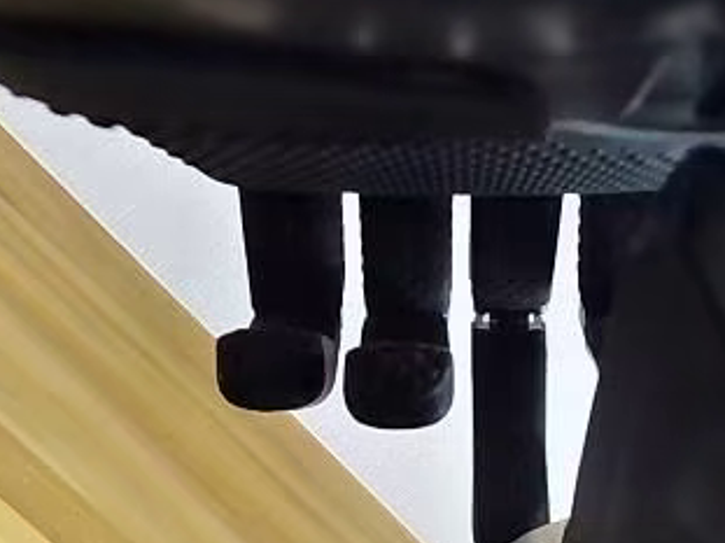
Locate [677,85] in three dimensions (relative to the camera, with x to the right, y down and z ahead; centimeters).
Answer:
(2.4, -1.4, 5.1)

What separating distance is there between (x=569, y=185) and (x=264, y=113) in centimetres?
3.2

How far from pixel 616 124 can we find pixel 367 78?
2.1 cm

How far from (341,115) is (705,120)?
0.031m

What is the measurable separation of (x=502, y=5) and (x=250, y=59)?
20mm

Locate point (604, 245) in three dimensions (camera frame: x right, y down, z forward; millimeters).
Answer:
(34, -4, 94)

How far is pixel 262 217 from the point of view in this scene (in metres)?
0.126

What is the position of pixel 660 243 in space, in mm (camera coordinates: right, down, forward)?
(24, -2, 54)

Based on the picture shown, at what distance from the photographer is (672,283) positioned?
5.2cm

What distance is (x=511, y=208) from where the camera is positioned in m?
0.117

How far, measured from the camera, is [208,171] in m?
0.084

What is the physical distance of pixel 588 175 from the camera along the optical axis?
0.071 metres

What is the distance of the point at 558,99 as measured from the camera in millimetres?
55

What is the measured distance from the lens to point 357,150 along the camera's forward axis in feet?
0.237

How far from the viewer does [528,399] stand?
0.131 m

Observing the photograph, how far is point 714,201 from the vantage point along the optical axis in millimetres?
50
